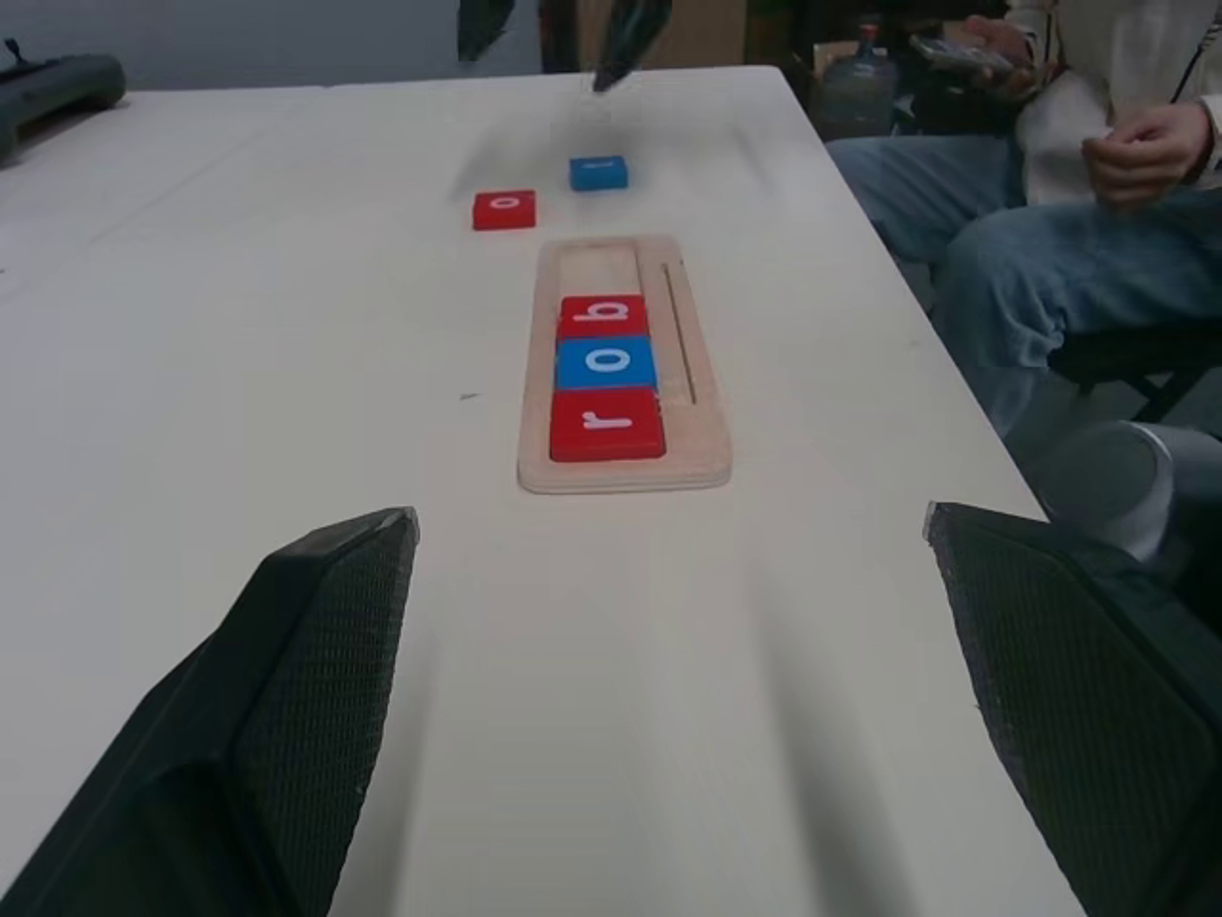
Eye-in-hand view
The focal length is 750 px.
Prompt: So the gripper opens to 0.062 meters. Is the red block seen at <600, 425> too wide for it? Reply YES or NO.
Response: NO

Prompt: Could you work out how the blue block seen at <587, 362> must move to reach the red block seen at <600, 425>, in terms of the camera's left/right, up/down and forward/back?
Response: right by 0.005 meters, then down by 0.023 meters, then back by 0.028 meters

